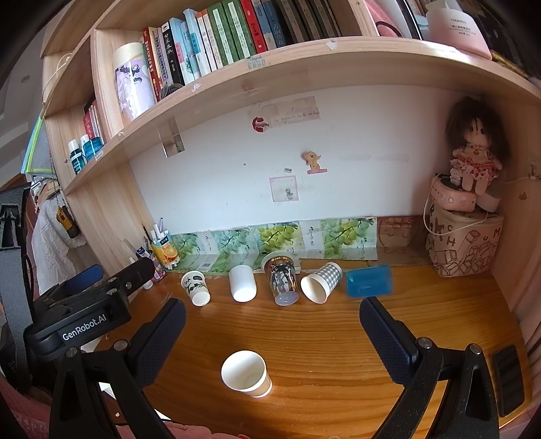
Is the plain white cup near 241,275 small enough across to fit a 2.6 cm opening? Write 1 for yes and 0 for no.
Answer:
0
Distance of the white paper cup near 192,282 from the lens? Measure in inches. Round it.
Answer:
21 in
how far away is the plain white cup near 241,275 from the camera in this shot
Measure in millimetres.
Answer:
527 mm
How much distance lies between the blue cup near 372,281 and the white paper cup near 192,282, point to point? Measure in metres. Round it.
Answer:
0.45 m
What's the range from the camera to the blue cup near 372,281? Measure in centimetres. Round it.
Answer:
40 cm
